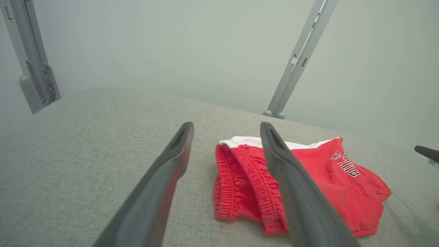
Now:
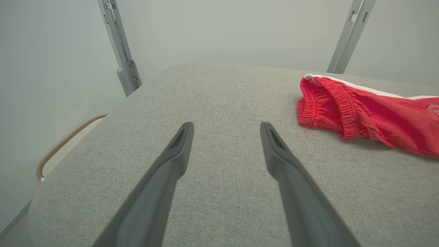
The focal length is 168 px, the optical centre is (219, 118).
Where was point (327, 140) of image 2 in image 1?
[245, 236]
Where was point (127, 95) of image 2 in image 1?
[33, 111]
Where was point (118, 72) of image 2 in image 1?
[21, 81]
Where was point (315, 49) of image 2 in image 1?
[259, 84]
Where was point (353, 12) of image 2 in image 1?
[294, 56]
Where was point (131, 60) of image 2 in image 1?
[46, 65]
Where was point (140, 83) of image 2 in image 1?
[57, 94]
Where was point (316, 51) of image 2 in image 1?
[259, 86]
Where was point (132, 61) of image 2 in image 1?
[48, 67]
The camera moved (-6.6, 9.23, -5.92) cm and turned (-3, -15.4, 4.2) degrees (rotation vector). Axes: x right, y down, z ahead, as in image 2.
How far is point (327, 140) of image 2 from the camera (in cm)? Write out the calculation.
Same point in image 1: (245, 236)
Lens distortion: small
With the camera's turn undone = (245, 236) rotated by (3, 15.4, -4.2) degrees = (302, 229)
Shift in y = 229 - 140 = 89 px
Pixels from centre = 229 - 118 = 111 px
Depth = (focal length × move down - pixels from centre × move ahead) / shift = (168 × 9.23 - 111 × (-5.92)) / 89 = (1550.64 - (-657.12)) / 89 = 2207.76 / 89 = 24.8 cm
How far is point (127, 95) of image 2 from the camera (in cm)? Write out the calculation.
Same point in image 1: (33, 111)
Lens distortion: too large to triangulate
Depth ≈ 84.6 cm
